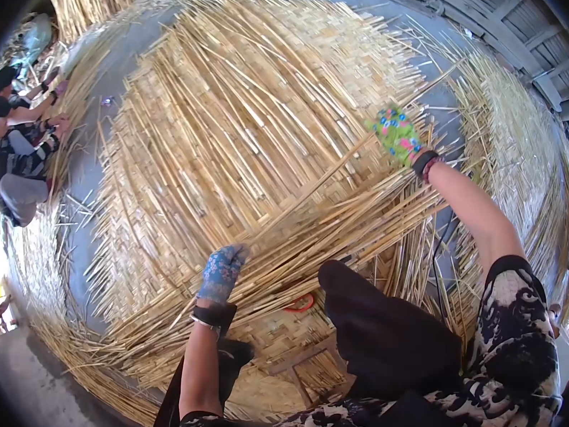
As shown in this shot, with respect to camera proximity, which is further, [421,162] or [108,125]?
[108,125]

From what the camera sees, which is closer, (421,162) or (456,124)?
(421,162)

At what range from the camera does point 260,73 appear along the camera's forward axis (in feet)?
2.029

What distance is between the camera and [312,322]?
618mm

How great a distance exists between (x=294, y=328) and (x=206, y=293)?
37.5cm

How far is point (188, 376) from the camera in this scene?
262 mm

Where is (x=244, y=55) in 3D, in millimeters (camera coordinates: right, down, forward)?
(-147, -557, 619)

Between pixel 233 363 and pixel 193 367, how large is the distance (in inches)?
12.70

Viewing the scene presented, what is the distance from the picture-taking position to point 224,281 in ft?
1.231

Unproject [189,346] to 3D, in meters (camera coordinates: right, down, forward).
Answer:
(-0.162, 0.222, 0.296)

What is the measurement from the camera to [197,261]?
0.622 m

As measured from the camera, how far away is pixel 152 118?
25.14 inches

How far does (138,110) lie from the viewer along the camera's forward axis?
0.616 m

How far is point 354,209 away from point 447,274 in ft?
1.473

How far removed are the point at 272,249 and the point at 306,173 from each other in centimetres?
23.2

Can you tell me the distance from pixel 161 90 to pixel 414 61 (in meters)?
0.988

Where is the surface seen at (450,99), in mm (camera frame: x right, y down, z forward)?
(657, -466, 604)

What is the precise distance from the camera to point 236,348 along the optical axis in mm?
574

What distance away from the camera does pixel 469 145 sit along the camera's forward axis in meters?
0.591

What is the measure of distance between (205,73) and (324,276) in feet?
2.446
